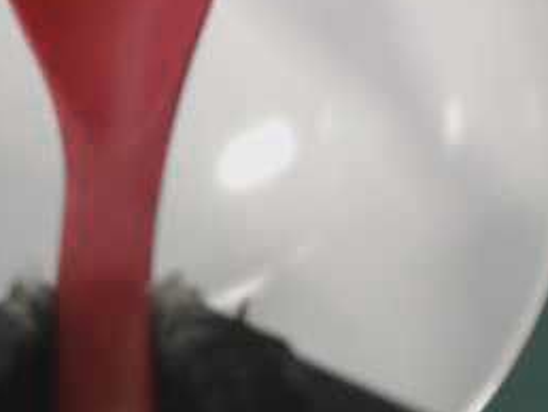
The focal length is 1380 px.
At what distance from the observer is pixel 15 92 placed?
0.269 metres

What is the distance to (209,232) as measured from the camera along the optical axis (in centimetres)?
26.5

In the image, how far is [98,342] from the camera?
15.6 centimetres

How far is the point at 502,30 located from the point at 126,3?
0.220 ft

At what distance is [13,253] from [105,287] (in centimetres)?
11.2

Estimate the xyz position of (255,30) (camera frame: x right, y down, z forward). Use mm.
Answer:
(-3, -33, 259)

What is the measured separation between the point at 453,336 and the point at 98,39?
3.15 inches

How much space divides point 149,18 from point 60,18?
1.1 centimetres

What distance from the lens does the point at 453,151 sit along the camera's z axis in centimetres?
22.8

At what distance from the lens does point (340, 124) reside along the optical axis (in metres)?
0.254

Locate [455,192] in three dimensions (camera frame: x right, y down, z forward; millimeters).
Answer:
(29, -2, 226)

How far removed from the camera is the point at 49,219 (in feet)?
0.879

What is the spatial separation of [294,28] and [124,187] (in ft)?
0.329

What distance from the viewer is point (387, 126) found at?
0.244 metres

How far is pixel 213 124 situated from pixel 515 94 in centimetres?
7.1

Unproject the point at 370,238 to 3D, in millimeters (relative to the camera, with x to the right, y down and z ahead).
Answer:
(17, 6, 242)

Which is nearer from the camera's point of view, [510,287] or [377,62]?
[510,287]

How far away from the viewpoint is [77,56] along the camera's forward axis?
16.8cm

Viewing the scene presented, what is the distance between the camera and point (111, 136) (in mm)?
165
